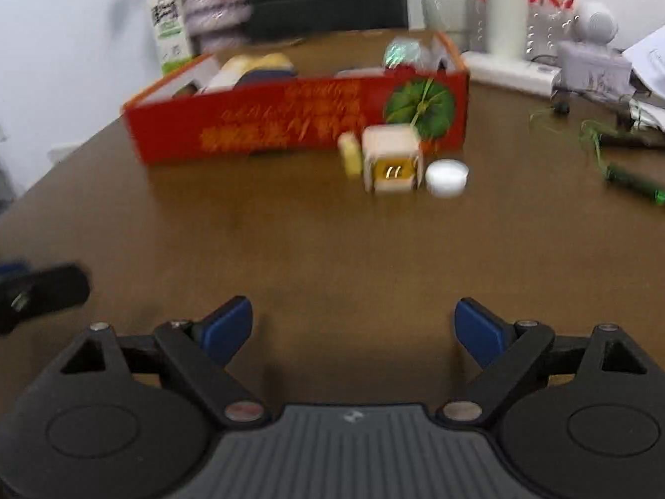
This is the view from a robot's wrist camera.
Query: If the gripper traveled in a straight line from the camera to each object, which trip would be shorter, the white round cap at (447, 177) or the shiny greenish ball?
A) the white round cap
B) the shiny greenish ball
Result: A
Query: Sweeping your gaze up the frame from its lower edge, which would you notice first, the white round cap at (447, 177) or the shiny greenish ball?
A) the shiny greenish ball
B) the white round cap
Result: B
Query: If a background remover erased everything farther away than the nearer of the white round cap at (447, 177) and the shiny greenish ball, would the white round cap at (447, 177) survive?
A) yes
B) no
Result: A
